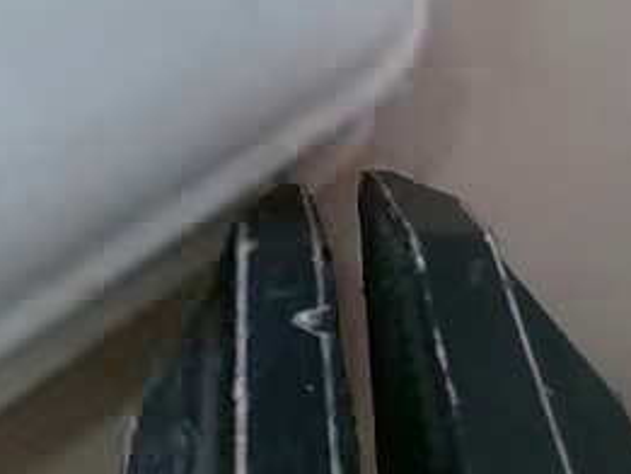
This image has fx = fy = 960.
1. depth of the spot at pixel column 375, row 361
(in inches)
3.1 inches.
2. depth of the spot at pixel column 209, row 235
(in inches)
3.2 inches.
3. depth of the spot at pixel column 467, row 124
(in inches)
4.0 inches.
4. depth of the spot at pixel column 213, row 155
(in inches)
3.2 inches.
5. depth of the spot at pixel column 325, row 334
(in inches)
2.8 inches.
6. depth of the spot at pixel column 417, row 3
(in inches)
4.0 inches.
